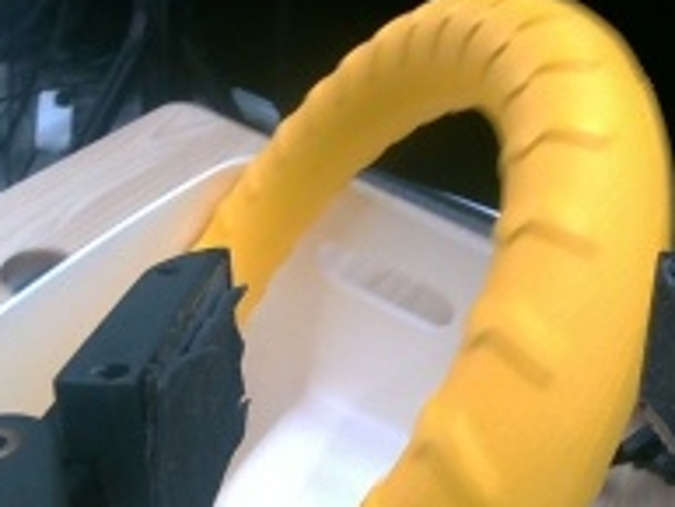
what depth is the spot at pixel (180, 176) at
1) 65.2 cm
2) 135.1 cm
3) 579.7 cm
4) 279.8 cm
1
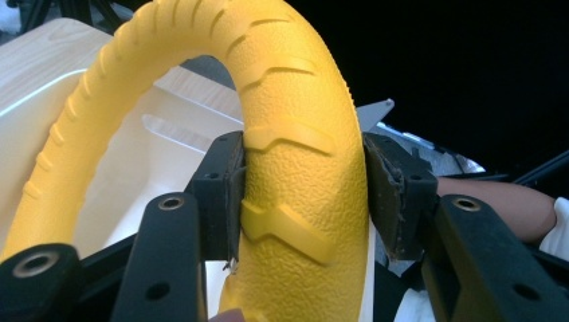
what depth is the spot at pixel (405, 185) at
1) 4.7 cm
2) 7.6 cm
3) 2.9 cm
2
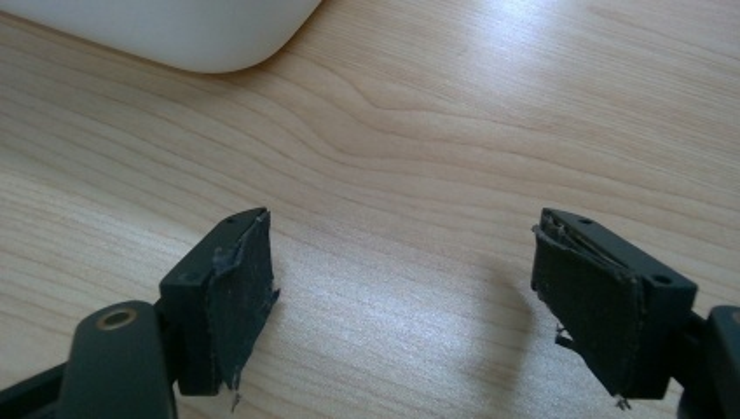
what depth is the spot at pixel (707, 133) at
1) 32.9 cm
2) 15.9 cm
2
